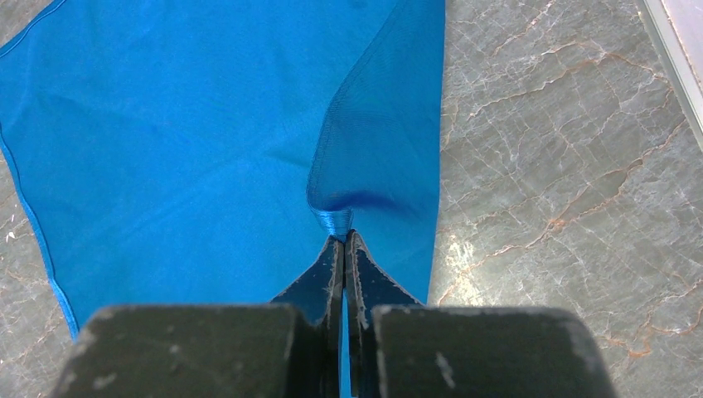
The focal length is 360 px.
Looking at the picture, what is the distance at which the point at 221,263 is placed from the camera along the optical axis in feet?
1.028

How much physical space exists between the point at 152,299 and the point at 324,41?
10.89 inches

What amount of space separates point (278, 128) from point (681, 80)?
0.295 metres

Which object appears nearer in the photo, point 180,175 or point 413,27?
point 413,27

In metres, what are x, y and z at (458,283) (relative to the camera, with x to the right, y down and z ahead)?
(0.082, 0.062, 0.270)

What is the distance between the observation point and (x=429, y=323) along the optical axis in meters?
0.033

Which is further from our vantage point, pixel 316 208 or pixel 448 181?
pixel 316 208

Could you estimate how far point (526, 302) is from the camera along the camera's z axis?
0.851 ft

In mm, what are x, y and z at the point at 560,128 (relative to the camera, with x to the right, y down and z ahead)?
(153, -52, 258)

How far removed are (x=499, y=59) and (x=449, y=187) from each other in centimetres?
10.3

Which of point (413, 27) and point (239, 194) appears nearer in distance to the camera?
point (413, 27)

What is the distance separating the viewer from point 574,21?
0.258 metres

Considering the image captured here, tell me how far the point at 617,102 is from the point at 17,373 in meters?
0.584

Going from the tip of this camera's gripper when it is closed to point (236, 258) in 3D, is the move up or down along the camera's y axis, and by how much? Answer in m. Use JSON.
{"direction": "down", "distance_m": 0.034}

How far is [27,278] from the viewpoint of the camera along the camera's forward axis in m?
0.357

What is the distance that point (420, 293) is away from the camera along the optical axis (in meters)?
0.275

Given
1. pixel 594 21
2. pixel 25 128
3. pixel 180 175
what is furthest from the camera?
pixel 25 128

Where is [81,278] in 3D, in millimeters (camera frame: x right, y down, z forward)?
(-259, 75, 343)

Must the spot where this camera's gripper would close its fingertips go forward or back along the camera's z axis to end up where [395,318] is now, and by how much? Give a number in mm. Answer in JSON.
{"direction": "back", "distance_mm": 117}

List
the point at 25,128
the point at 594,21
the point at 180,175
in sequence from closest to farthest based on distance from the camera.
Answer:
the point at 594,21 → the point at 180,175 → the point at 25,128

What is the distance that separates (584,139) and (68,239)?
0.460 metres

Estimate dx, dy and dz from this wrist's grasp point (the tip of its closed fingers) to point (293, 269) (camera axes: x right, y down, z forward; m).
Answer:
(-0.046, 0.041, 0.150)

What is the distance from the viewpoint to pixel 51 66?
1.170 ft

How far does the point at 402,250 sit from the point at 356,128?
4.09 inches

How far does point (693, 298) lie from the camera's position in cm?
23.8

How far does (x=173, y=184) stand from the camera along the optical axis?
12.77 inches

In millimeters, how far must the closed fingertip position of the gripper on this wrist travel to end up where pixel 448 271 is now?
149
